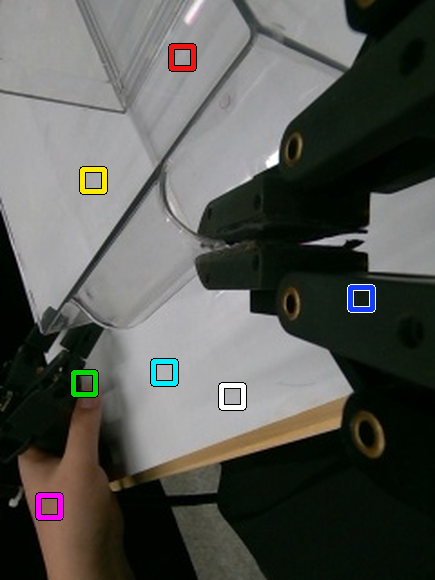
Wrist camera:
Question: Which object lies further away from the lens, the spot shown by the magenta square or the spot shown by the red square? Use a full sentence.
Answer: Of the pair the spot shown by the magenta square and the spot shown by the red square, the one farther out is the spot shown by the magenta square.

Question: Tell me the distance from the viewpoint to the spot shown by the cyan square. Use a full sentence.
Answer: Relative to the camera, the spot shown by the cyan square sits at a depth of 28.7 cm.

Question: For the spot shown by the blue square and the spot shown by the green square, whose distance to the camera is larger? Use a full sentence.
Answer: Of the spot shown by the blue square and the spot shown by the green square, the camera is farther from the spot shown by the green square.

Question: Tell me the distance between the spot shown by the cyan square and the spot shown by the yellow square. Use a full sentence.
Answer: The spot shown by the cyan square and the spot shown by the yellow square are 16.8 cm apart.

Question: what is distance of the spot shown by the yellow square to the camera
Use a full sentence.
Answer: The camera depth at the spot shown by the yellow square is 32.4 cm.

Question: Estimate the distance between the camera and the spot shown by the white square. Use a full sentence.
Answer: From where the picture was taken, the spot shown by the white square is about 23.7 cm away.

